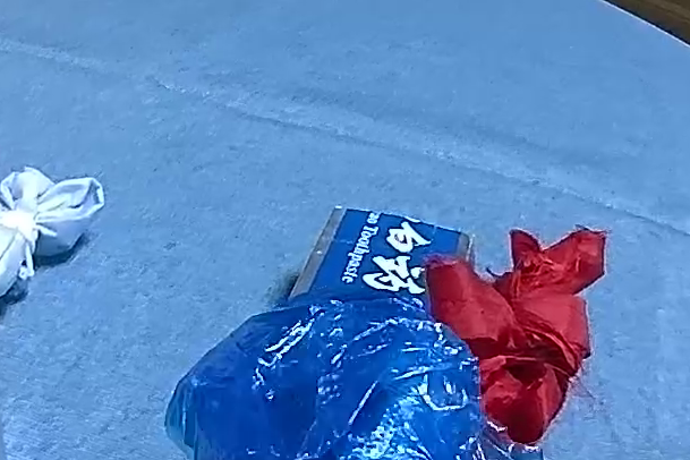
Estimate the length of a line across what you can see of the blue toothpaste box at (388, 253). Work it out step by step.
Actual size ≈ 6.0 cm
Endpoints: (311, 253), (470, 253)
Apparent size = 470 - 311 = 159 px
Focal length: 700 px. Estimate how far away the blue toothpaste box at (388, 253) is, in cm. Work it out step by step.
Distance from the camera = focal length × actual size / apparent size = 700 × 6.0 / 159 = 26.4 cm
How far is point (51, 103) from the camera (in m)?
0.367
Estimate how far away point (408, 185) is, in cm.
34.8
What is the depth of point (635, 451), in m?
0.249
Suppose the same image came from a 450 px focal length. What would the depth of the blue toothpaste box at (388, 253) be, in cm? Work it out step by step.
Distance from the camera = focal length × actual size / apparent size = 450 × 6.0 / 159 = 17.0 cm
